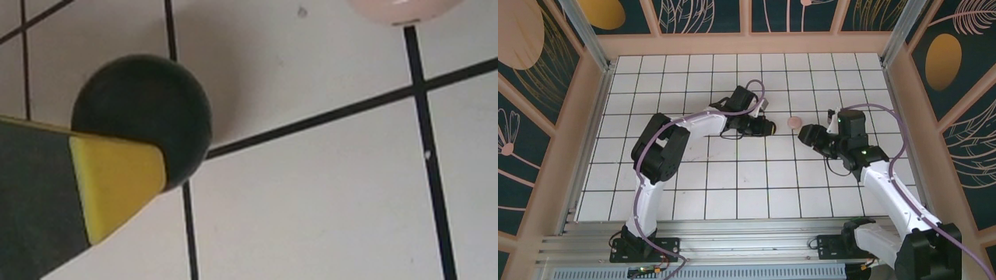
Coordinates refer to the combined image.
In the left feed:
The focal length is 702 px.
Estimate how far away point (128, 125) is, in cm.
23.7
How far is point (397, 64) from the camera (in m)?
0.229
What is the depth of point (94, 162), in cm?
21.7
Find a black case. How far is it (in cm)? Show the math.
Position in the image: (148, 110)
Edge pixels: (93, 75), (206, 151)
Apparent span = sqrt((206 - 93)^2 + (151 - 75)^2) = 136 px
Actual span ≈ 4.7 cm
Distance from the camera = focal length * actual span / apparent span = 702 * 4.7 / 136 = 24.3 cm
